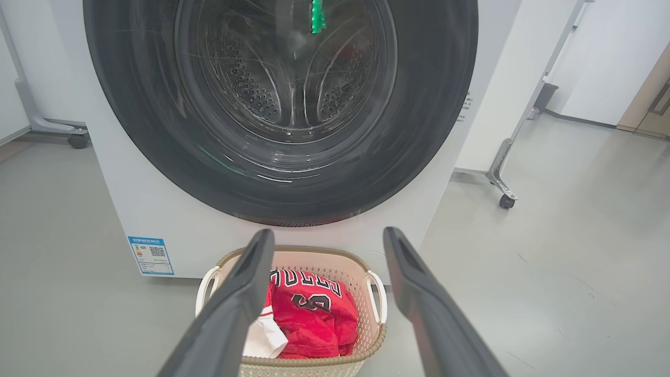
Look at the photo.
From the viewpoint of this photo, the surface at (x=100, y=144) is 397 mm away.
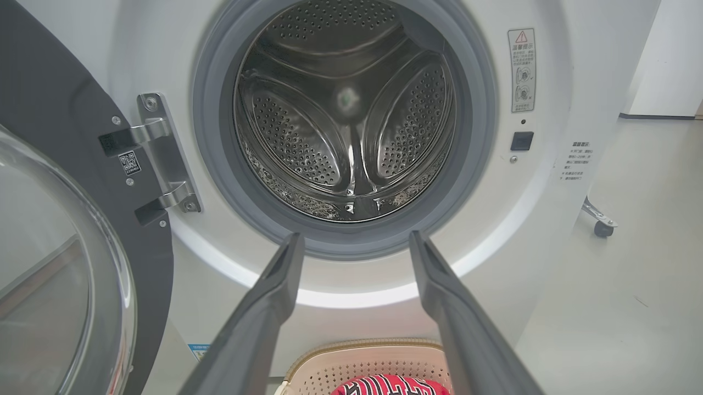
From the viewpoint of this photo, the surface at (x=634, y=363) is 481 mm away.
